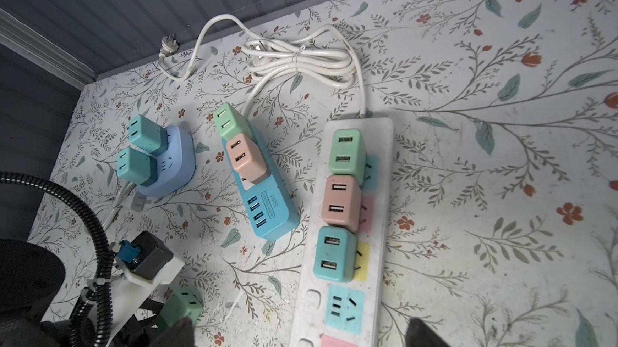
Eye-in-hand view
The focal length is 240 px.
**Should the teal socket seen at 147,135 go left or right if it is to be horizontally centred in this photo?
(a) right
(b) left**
a

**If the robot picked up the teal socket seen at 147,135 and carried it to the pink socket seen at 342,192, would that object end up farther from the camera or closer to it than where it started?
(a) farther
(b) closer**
b

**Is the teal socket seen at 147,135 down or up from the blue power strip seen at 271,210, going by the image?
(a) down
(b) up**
b

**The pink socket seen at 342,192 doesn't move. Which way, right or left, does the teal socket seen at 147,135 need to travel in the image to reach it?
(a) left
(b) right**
b

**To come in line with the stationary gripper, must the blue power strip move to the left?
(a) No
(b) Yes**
a

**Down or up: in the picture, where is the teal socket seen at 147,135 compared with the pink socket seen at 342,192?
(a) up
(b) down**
a

